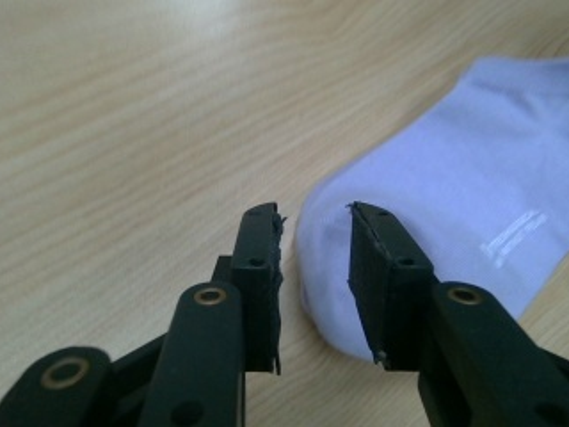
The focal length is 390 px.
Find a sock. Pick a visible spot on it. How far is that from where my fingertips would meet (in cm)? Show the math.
Where the fingertips would meet: pixel (308, 239), depth: about 11.4 cm
Sock: pixel (520, 162), depth: about 17.5 cm
Ahead = object depth - fingertip depth = 17.5 - 11.4 = 6.1 cm
Right of the fingertips: about 10.2 cm
Down from the fingertips: about -3.1 cm
Total distance = sqrt(ahead^2 + right^2 + down^2) = sqrt(6.1^2 + 10.2^2 + (-3.1)^2) = 12.3 cm
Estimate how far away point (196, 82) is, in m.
0.180
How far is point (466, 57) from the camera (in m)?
0.211
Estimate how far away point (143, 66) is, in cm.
18.0
